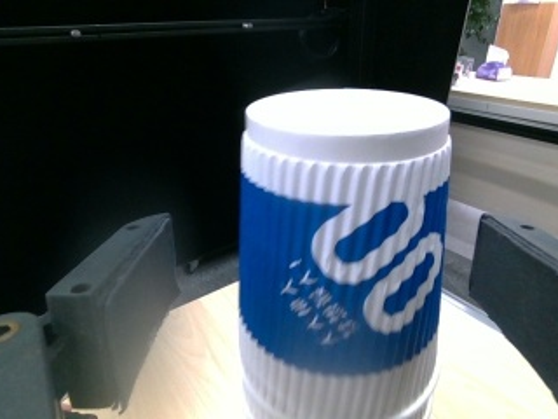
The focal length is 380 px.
<question>The top cup near (347, 254) — depth (mm)?</question>
<answer>93 millimetres.</answer>
<question>Which is at a greater distance from the camera, the spot at pixel (279, 35) or the spot at pixel (100, 96)?</question>
<answer>The spot at pixel (279, 35).</answer>
<question>Which one is deeper in the image, the spot at pixel (340, 309) or the spot at pixel (457, 163)?</question>
<answer>The spot at pixel (457, 163).</answer>
<question>Report the point-to-point distance between the spot at pixel (501, 365) and the top cup near (347, 254). In mm, please.</question>
<answer>493 millimetres.</answer>
<question>What's the depth of the spot at pixel (501, 365) in this frame (mm)?</question>
<answer>466 millimetres.</answer>
